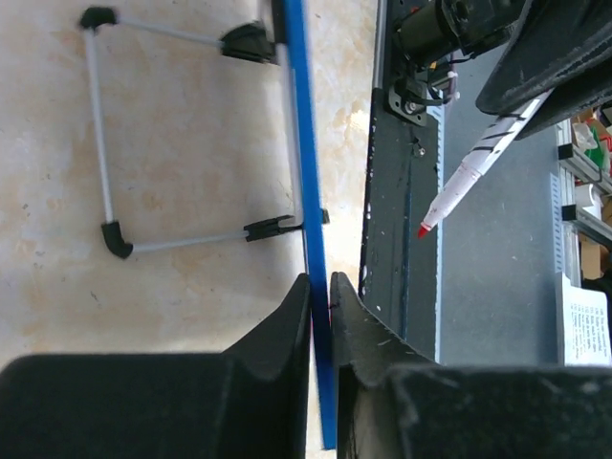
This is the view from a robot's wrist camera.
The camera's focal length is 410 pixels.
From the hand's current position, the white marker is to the right.
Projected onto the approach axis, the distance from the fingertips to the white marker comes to 4.5 cm.
